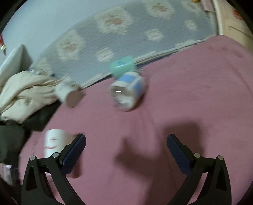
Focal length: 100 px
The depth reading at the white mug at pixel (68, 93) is 304 millimetres.
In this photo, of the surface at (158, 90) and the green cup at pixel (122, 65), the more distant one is the green cup at pixel (122, 65).
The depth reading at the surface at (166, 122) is 195 millimetres.
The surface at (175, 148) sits 85 millimetres from the camera.
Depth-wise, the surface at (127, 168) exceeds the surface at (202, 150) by 40 millimetres.
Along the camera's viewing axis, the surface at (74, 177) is 155 millimetres out.
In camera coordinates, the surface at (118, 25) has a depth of 378 millimetres.
